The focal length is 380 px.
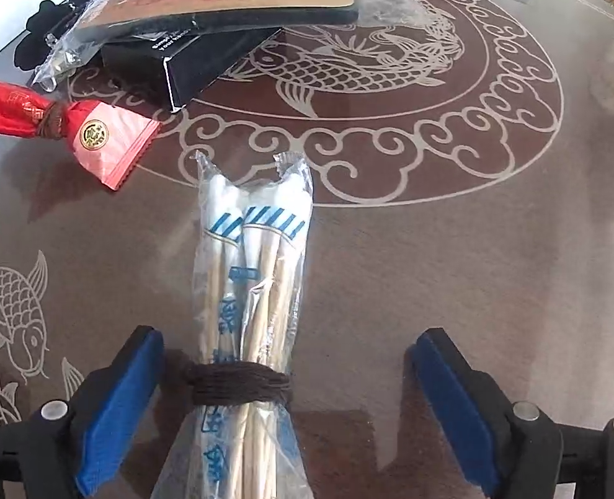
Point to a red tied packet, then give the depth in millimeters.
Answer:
(57, 121), 145 millimeters

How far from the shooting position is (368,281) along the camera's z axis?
13.9 cm

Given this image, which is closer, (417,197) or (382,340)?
(382,340)

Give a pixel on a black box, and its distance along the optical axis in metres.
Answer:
[194, 59], 0.172 metres

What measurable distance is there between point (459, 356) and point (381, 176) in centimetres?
8.8

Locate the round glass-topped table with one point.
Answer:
[498,270]

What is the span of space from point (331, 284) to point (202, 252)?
0.168ft

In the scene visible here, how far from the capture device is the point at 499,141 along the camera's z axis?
0.574 ft

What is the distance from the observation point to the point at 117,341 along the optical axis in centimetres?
12.7

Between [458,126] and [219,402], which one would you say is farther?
[458,126]

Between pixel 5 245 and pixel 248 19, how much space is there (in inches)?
6.47

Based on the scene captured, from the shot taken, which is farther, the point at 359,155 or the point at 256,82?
the point at 256,82

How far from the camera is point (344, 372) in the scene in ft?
0.405

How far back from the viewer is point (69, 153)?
0.573 feet

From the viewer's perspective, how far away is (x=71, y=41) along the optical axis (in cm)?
16.2

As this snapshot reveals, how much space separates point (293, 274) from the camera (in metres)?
0.109

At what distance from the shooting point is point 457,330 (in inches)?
5.09

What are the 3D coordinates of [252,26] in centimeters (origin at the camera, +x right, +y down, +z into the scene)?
(-2.6, -10.8, 16.2)

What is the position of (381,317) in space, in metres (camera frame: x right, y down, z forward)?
(0.027, 0.024, 0.133)

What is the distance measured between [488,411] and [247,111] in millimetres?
169
